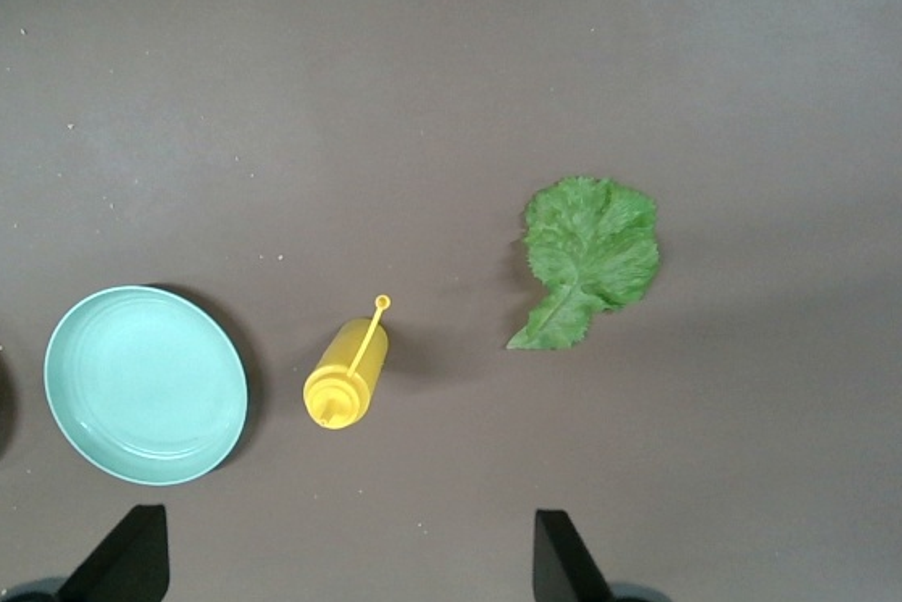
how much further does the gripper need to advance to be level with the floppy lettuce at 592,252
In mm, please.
381 millimeters along the approach axis.
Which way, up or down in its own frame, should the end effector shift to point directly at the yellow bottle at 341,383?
In gripper coordinates, pointing straight at the yellow bottle at 341,383 requires the gripper to move down.
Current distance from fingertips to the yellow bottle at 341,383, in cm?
About 27.0 centimeters.
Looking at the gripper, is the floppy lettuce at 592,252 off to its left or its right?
Right.
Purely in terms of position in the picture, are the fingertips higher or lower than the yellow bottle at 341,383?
In the picture, the fingertips appear lower than the yellow bottle at 341,383.
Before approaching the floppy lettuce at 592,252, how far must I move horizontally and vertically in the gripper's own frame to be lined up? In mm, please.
Shift 182 millimeters to the right and 54 millimeters up.
